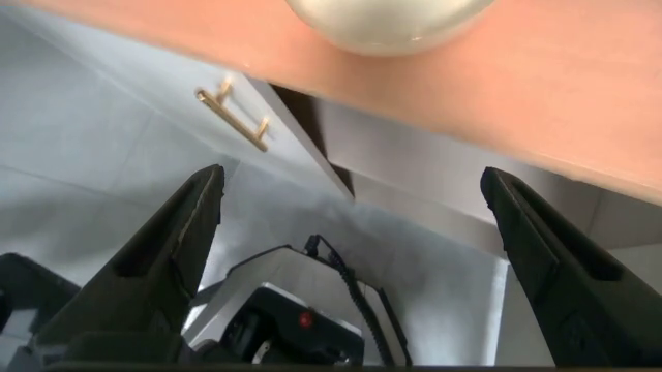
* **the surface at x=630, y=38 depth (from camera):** 179 mm.
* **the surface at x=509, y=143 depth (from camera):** 192 mm.
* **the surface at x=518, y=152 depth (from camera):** 192 mm.
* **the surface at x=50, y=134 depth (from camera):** 554 mm.
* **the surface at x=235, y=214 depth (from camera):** 1105 mm.
